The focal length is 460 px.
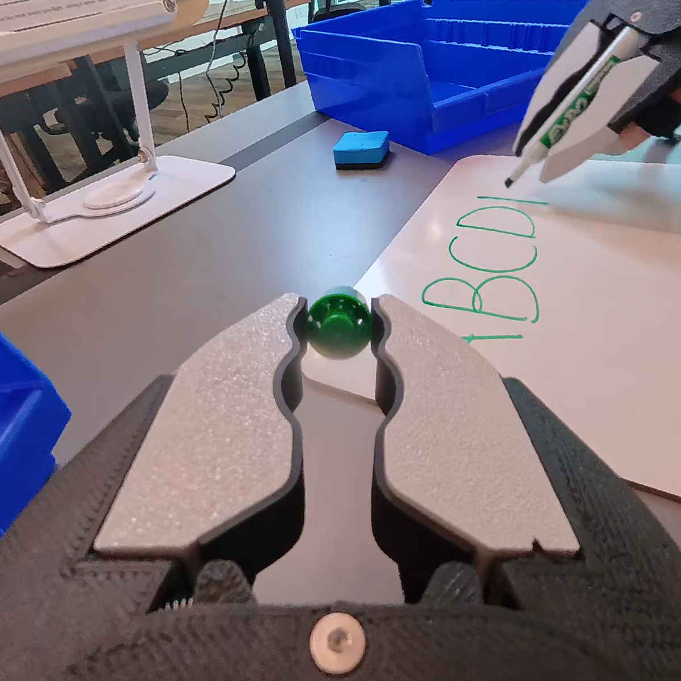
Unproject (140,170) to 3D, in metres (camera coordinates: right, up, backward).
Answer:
(-0.238, 0.203, -0.539)

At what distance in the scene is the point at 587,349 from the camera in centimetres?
24.1

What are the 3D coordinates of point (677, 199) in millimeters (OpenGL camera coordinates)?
(251, 106, -337)

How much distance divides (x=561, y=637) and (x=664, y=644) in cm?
1.4

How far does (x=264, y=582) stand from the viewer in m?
0.178

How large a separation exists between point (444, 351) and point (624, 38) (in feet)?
1.030

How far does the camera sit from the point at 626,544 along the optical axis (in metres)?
0.065

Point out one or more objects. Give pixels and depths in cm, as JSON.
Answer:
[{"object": "green cap", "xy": [337, 330], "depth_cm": 12.2}]

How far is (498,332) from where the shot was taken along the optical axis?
0.261m

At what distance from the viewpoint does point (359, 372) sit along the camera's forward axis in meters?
0.252

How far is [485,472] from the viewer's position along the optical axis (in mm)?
75

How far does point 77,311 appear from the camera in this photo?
0.343 metres

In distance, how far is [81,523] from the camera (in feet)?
0.219

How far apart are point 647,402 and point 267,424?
0.663ft

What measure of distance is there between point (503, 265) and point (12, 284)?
0.396 meters
